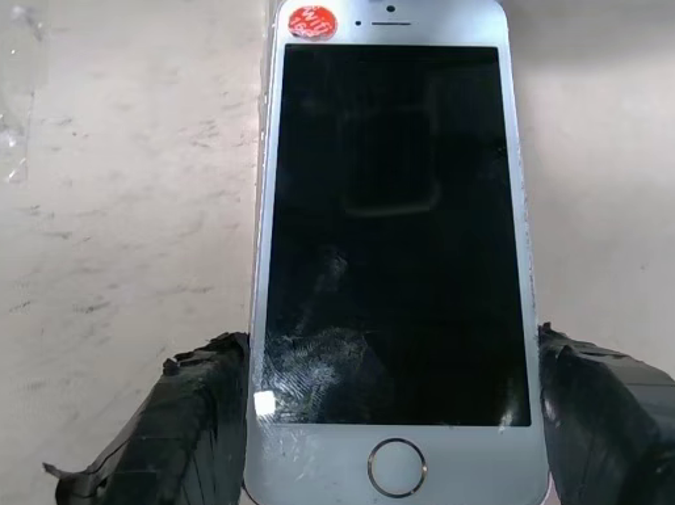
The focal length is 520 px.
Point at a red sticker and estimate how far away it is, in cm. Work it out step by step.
Position in the image: (311, 20)
Edge pixels: (288, 22), (336, 22)
Apparent span = 336 - 288 = 48 px
True span: about 1.1 cm
Depth = focal length * true span / apparent span = 520 * 1.1 / 48 = 11.9 cm
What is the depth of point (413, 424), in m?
0.10
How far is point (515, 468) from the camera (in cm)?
9.3
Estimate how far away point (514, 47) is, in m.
0.14
